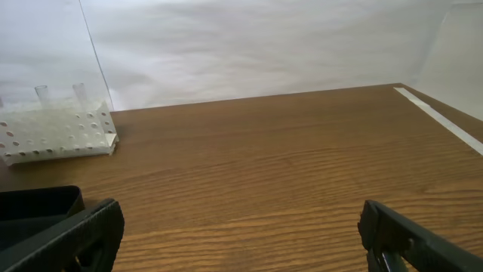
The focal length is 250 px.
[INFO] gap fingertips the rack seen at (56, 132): 448 millimeters
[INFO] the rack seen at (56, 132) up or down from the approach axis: down
